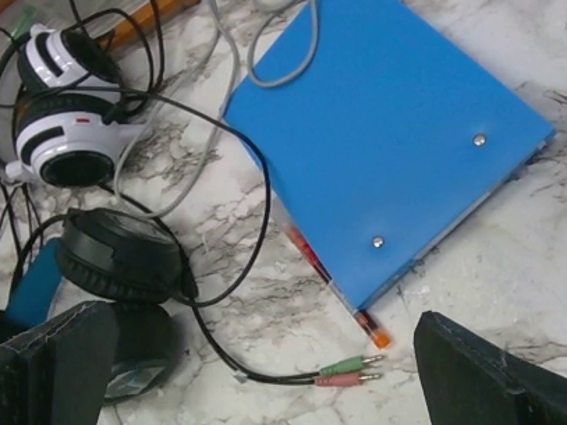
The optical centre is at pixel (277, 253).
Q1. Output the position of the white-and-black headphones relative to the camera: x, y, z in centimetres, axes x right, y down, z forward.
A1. (-18.1, -9.9, 47.0)

